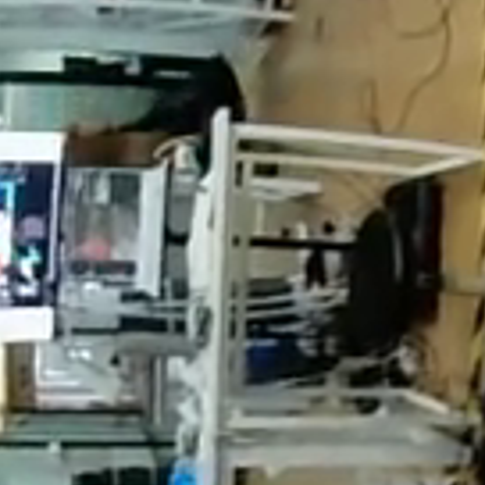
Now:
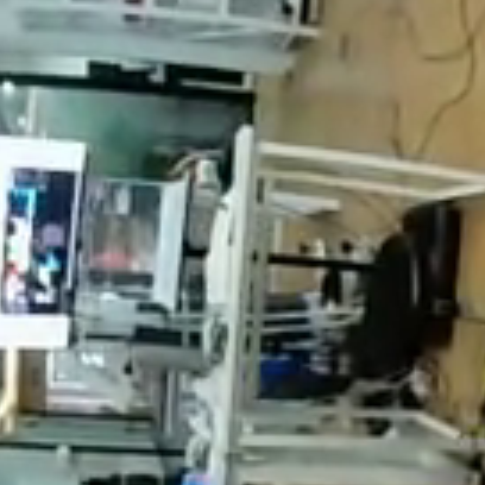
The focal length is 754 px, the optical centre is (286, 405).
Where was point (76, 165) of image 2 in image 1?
[54, 156]
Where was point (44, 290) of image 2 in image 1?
[27, 283]
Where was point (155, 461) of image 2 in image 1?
[145, 453]
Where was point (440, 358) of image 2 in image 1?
[426, 333]
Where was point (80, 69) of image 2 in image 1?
[55, 64]
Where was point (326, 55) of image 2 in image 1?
[301, 38]
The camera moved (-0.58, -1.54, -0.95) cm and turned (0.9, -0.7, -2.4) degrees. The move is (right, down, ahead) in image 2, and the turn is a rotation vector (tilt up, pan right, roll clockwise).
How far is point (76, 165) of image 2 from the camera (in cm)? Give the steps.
Same point in image 1: (54, 156)
Lens distortion: too large to triangulate
Depth by eye ≈ 199.4 cm
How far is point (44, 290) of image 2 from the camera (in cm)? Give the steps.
Same point in image 1: (27, 283)
Lens distortion: too large to triangulate
Depth by eye ≈ 206.6 cm
